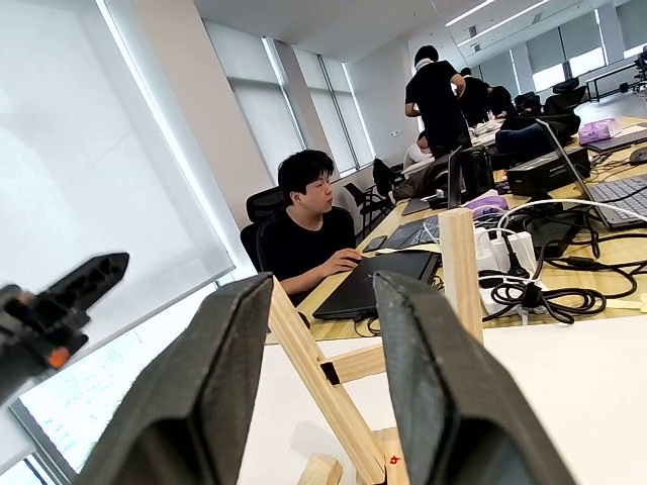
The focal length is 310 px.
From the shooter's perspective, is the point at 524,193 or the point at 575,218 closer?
the point at 575,218

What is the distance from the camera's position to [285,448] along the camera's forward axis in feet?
1.312

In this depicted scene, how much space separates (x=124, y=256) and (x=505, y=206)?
993mm

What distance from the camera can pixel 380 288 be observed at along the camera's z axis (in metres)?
0.091

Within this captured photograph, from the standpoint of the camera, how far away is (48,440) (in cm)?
106.4

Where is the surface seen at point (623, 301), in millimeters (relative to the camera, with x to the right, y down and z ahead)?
(415, 57, 422)

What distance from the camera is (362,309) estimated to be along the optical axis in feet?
2.184

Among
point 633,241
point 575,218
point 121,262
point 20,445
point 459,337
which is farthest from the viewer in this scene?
point 20,445

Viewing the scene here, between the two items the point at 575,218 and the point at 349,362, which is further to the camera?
the point at 575,218

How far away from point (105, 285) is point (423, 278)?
23.45 inches

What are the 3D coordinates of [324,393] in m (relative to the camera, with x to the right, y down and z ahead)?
(0.001, 0.123, 0.284)

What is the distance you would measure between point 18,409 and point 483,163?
1.798 m

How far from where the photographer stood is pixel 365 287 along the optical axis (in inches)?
30.45

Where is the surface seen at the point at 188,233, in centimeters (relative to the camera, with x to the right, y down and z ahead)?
(-76.9, -15.3, 176.1)

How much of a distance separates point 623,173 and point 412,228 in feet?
2.028

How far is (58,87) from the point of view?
1.385 meters

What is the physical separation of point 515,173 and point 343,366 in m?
1.110

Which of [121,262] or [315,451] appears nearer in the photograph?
[121,262]

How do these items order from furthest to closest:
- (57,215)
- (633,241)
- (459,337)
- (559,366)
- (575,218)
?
(57,215) > (575,218) > (633,241) > (559,366) > (459,337)

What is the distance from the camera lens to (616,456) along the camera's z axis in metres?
0.250

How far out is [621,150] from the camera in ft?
3.619

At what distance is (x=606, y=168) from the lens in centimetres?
98.3
